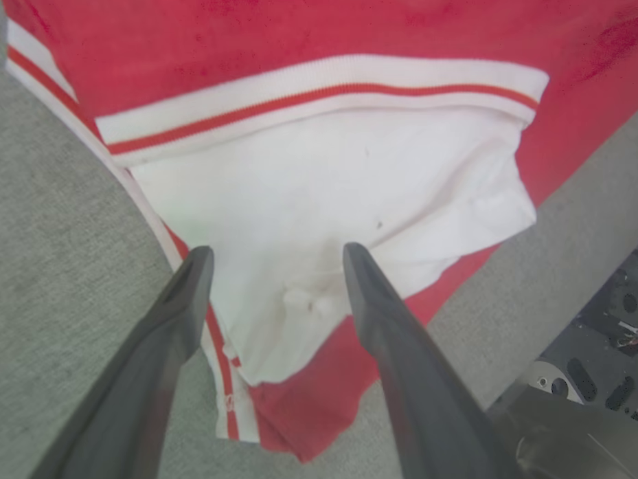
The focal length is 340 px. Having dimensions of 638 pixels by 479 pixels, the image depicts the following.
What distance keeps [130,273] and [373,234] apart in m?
0.092

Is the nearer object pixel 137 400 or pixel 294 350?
pixel 137 400

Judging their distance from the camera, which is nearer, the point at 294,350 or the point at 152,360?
the point at 152,360

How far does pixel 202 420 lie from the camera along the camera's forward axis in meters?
0.127

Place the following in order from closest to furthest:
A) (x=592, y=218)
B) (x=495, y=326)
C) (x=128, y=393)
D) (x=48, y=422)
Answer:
(x=128, y=393) < (x=48, y=422) < (x=495, y=326) < (x=592, y=218)

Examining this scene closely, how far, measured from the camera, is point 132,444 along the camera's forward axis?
0.189 ft

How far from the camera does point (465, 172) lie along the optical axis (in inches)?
5.12

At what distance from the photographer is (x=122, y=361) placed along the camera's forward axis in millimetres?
65

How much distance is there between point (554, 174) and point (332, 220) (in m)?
0.124

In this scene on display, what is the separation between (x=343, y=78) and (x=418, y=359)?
97mm

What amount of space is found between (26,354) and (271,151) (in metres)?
0.114

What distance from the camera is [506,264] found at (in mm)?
169

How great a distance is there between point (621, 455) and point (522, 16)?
36.9cm

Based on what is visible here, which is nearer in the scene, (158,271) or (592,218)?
(158,271)

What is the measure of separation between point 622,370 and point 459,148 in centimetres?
55.2

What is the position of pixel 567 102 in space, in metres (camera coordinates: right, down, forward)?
(0.123, -0.068, 0.168)

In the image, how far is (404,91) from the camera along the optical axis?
0.406ft

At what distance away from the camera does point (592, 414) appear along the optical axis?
0.336m

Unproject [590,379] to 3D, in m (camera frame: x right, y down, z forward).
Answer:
(0.369, 0.190, 0.468)

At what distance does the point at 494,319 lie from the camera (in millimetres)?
169

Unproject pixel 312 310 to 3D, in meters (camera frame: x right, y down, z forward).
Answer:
(-0.002, 0.026, 0.124)

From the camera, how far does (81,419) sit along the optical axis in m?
0.055

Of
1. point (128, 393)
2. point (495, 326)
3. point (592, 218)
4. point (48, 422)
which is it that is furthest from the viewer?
point (592, 218)
